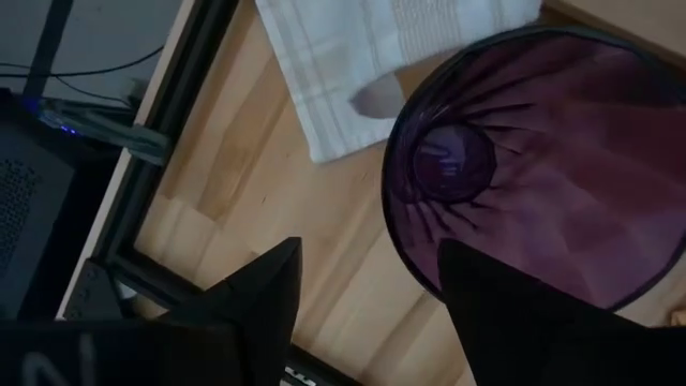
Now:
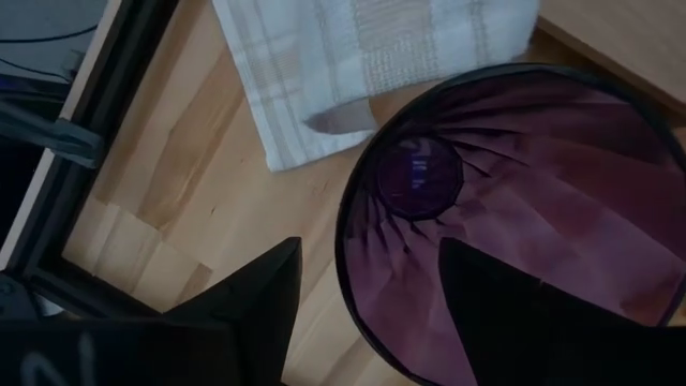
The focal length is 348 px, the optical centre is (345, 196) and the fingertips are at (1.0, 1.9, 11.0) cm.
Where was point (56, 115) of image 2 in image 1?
[131, 122]
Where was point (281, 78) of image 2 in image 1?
[322, 79]
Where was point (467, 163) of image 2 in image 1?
[498, 144]
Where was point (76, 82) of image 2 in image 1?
[148, 93]
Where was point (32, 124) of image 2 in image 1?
[112, 129]
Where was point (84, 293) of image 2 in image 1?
[154, 278]
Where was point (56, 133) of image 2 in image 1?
[132, 135]
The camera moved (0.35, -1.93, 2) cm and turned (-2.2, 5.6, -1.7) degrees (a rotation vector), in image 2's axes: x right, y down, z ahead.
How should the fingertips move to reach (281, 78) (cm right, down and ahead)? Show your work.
In image 1: (322, 79)
Lens distortion: small
With the camera's turn undone = (322, 79) rotated by (2.2, -5.6, 1.7) degrees = (291, 61)
Disparity in y = 61 - 78 = -17 px
Pixels from centre = 61 - 196 = -135 px
Depth = (focal length × move down - pixels from centre × move ahead) / disparity = (348 × (-1.93) - (-135) × 2) / (-17) = (-671.64 - (-270)) / (-17) = -401.64 / (-17) = 23.6 cm
Right of the camera = (x - centre x) × depth / focal length = (281 - 345) × 23.6 / 348 = -4.3 cm
Down from the camera = (y - centre y) × depth / focal length = (78 - 196) × 23.6 / 348 = -8.0 cm
From the fingertips = (right, down, depth) - fingertips = (-4.3, -8.0, 23.6) - (1.0, 1.9, 11.0) = (-5.3, -9.9, 12.6) cm
Would closing now pinch that exact spot? no
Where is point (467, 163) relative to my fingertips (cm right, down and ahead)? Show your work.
In image 1: (498, 144)
Lens distortion: small
With the camera's turn undone = (498, 144) rotated by (2.2, -5.6, 1.7) degrees = (461, 136)
Disparity in y = 136 - 163 = -27 px
Pixels from centre = 136 - 196 = -60 px
Depth = (focal length × move down - pixels from centre × move ahead) / disparity = (348 × (-1.93) - (-60) × 2) / (-27) = (-671.64 - (-120)) / (-27) = -551.64 / (-27) = 20.4 cm
Right of the camera = (x - centre x) × depth / focal length = (467 - 345) × 20.4 / 348 = 7.2 cm
Down from the camera = (y - centre y) × depth / focal length = (163 - 196) × 20.4 / 348 = -1.9 cm
From the fingertips = (right, down, depth) - fingertips = (7.2, -1.9, 20.4) - (1.0, 1.9, 11.0) = (6.2, -3.8, 9.4) cm
Would closing now pinch that exact spot? no
